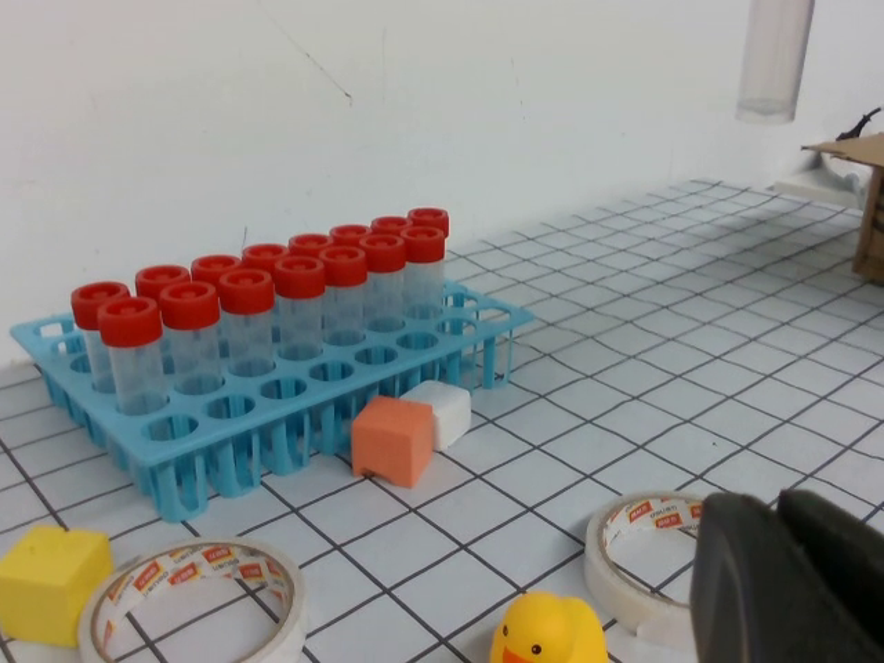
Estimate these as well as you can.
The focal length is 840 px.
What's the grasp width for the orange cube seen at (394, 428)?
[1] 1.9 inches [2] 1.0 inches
1

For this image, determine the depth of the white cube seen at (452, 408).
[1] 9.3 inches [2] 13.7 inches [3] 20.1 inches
3

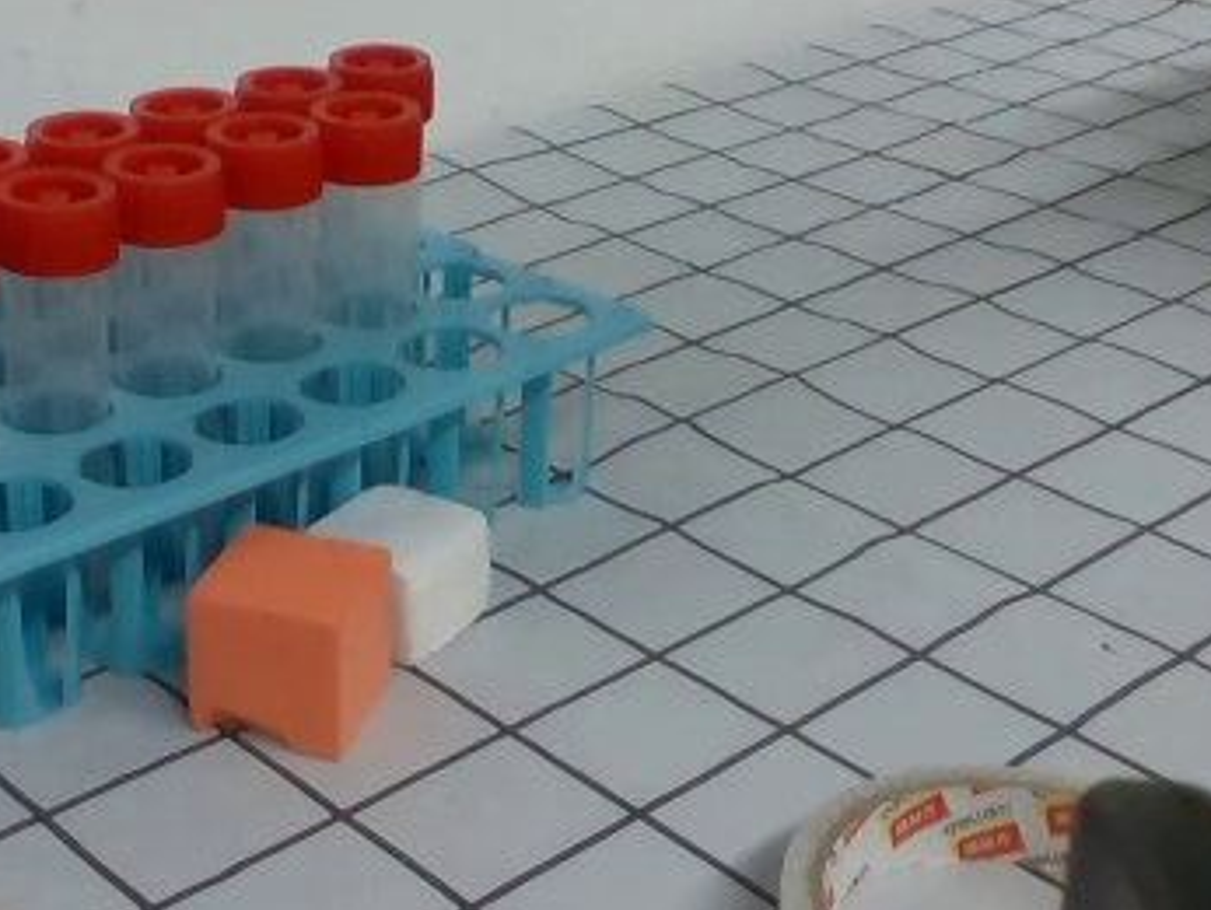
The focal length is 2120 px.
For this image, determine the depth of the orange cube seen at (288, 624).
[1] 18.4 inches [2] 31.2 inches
1

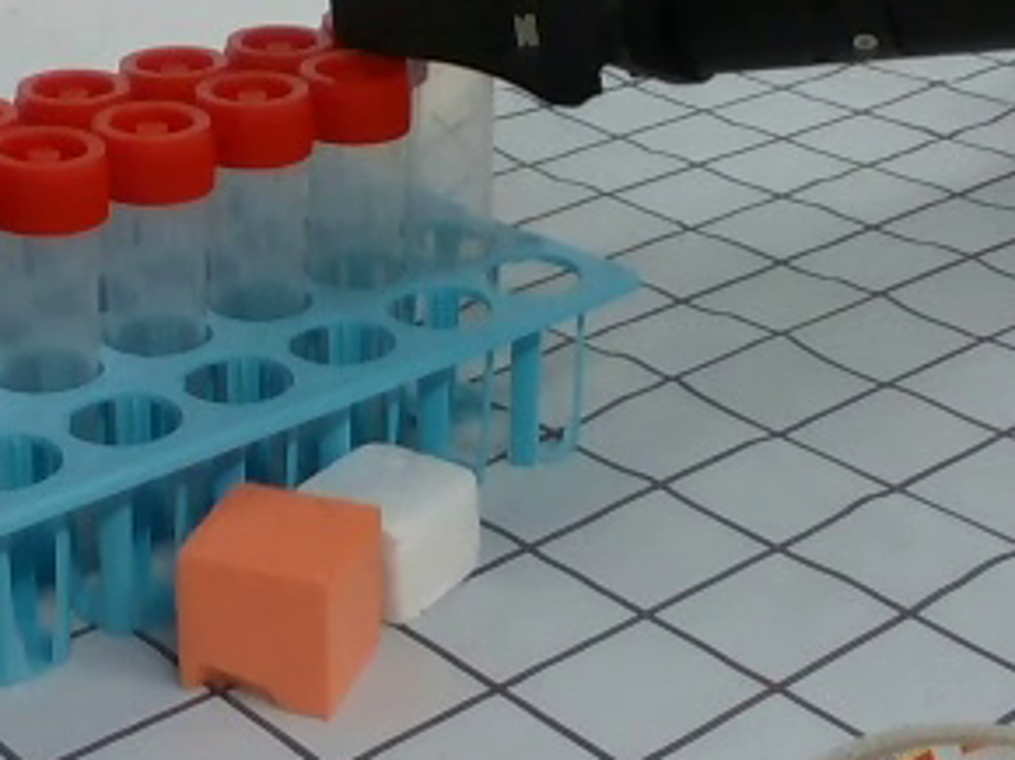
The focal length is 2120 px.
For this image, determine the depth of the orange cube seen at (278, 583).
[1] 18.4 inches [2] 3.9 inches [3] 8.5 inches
1

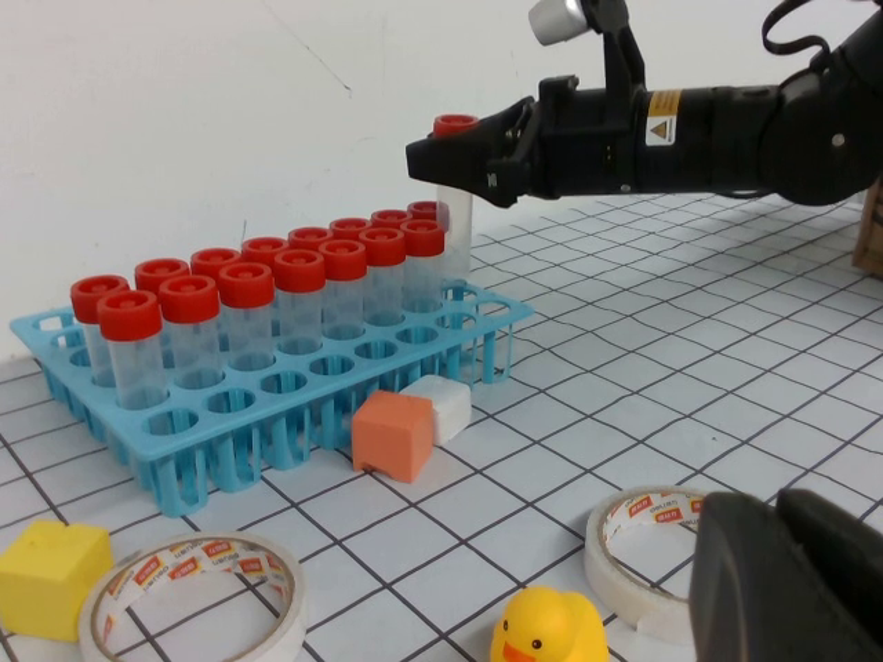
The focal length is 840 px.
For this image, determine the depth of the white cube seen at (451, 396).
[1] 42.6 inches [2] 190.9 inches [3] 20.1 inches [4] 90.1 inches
3

